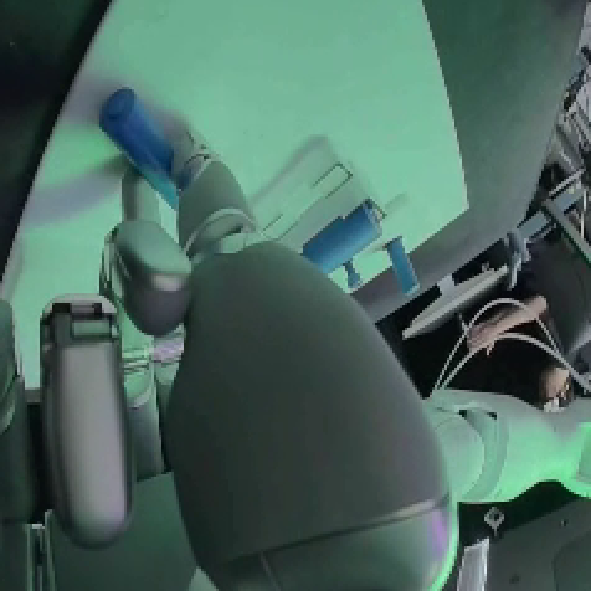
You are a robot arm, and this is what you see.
does the camera sit more than 4.6 cm from the small blue pin at [145, 140]
Return JSON.
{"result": true}
How far is the spot at pixel [26, 271] from where the picture was taken in cm? Return JSON.
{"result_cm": 12.9}
Quick one: depth of the spot at pixel [465, 281] in cm? Return JSON.
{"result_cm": 165.8}
